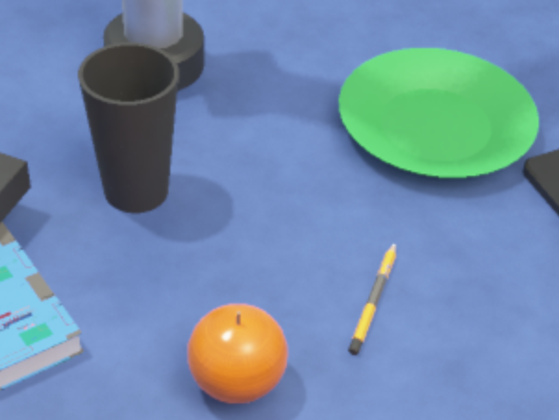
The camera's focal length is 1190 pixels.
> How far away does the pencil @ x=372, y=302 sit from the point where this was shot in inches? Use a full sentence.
The distance between the lens and the pencil @ x=372, y=302 is 31.0 inches.
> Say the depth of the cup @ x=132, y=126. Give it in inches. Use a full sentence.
Relative to the camera, the cup @ x=132, y=126 sits at a depth of 30.8 inches.
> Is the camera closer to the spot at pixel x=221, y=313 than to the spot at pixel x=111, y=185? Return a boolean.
True
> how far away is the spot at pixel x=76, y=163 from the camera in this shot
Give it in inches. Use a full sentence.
From the lens, the spot at pixel x=76, y=163 is about 34.7 inches away.
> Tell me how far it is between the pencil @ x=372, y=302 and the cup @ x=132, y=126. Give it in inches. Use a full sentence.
The pencil @ x=372, y=302 and the cup @ x=132, y=126 sit about 7.7 inches from each other.
